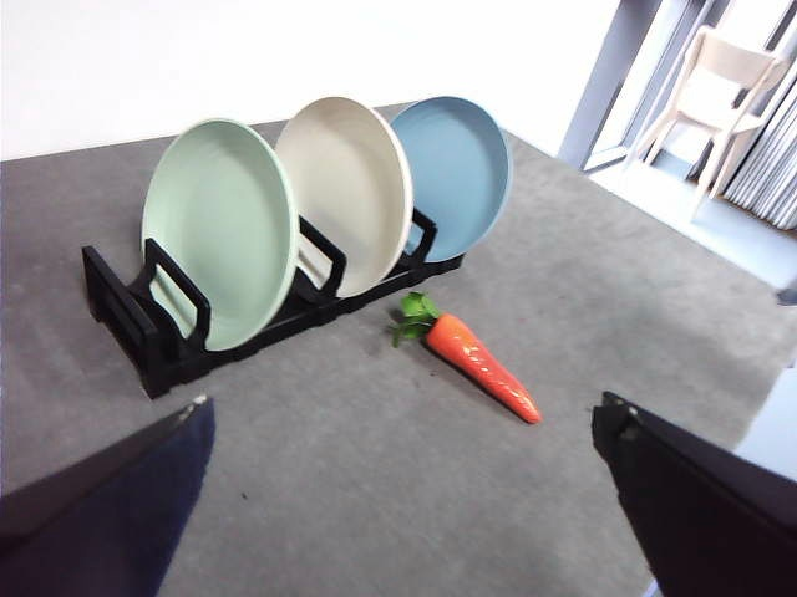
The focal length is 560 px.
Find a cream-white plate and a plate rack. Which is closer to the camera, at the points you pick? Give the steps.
Cream-white plate: pixel (350, 192), depth ≈ 58.8 cm
Plate rack: pixel (138, 328), depth ≈ 44.3 cm
Depths: 44.3 < 58.8
Closer: plate rack
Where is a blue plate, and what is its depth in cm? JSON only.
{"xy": [455, 168], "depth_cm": 68.7}
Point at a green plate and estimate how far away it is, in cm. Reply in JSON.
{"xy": [226, 229], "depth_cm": 53.2}
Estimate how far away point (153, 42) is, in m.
0.714
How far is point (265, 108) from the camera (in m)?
0.905
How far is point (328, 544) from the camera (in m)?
0.416
